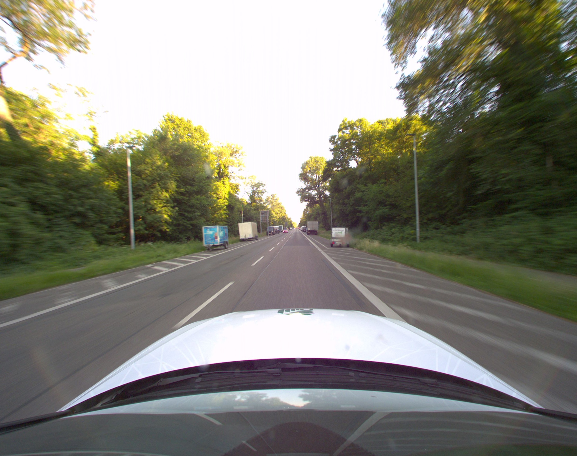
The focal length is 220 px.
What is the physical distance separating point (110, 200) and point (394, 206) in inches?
1192

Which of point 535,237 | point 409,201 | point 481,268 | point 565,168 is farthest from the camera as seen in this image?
point 409,201

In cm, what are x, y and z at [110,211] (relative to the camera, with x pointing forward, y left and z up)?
(1679, 1416, 117)

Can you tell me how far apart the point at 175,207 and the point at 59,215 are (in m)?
12.7

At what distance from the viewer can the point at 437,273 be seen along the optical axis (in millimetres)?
6975

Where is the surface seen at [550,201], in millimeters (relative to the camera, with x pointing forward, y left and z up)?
(10621, -12669, 1242)

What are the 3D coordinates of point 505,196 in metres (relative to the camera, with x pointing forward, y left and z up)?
(13.43, -13.26, 1.84)

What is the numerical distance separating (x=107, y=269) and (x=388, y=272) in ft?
38.9

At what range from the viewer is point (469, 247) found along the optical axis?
36.9 ft

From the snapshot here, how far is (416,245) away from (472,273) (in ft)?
30.9

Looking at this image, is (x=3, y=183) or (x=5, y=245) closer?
(x=5, y=245)

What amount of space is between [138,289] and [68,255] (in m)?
10.2

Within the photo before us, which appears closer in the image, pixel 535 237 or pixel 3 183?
pixel 535 237

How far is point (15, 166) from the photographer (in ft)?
40.0

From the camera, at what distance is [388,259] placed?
10449mm

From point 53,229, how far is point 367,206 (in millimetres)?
28800

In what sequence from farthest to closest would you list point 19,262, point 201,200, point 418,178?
point 201,200 > point 418,178 > point 19,262

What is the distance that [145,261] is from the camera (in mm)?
12214

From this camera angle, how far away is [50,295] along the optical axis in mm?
6434

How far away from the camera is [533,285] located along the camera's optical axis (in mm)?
4627

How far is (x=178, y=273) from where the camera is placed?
8.47 meters

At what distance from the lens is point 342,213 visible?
41.7m

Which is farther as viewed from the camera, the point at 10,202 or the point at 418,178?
the point at 418,178
